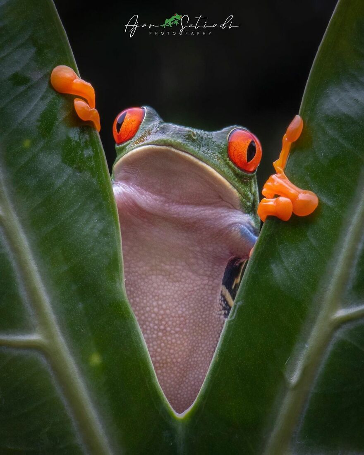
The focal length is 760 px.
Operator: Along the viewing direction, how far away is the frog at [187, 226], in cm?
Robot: 11.2cm
